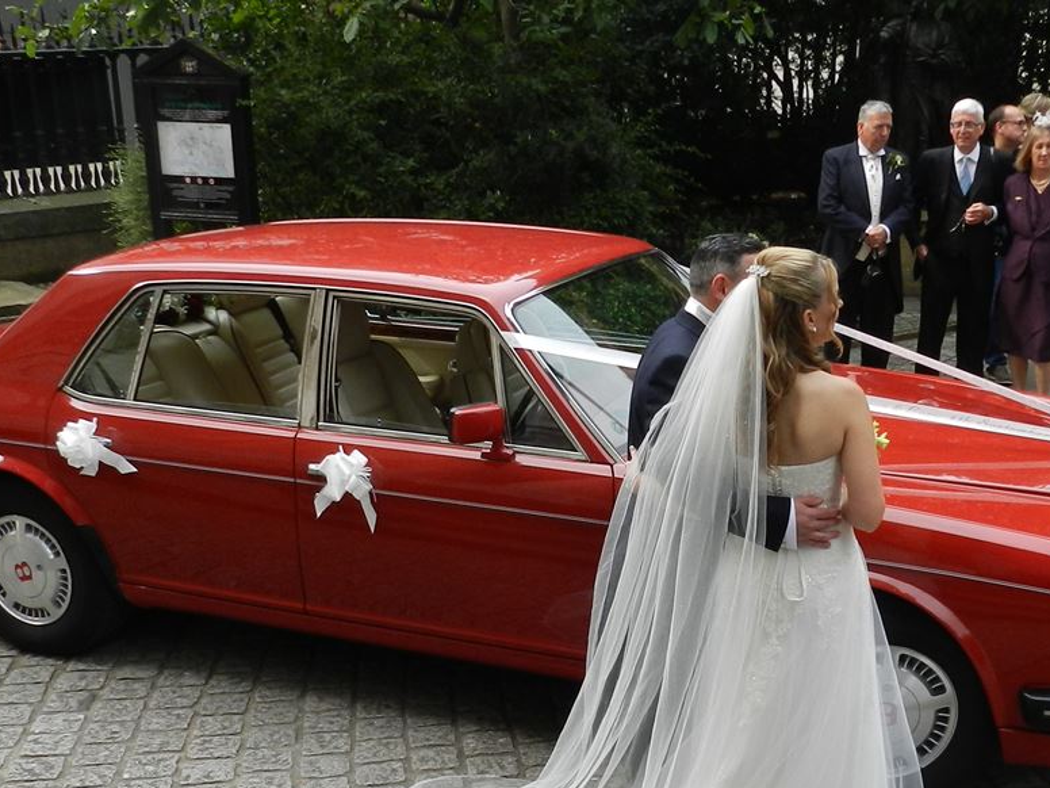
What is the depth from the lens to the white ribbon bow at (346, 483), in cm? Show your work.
Opposite edges: (309, 464), (375, 529)
Actual size parallel to the image plane ≈ 31.9 cm
Size in pixels = √((375 − 309)² + (529 − 464)²) = 93 px
Focal length ≈ 1520 px
Depth = focal length × actual size ÷ size in pixels = 1520 × 31.9 ÷ 93 = 521.4 cm
